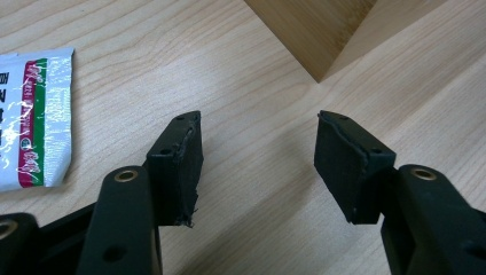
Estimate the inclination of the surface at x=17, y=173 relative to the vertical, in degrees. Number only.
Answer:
81
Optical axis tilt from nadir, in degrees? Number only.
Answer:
20
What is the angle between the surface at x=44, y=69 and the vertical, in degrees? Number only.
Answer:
72
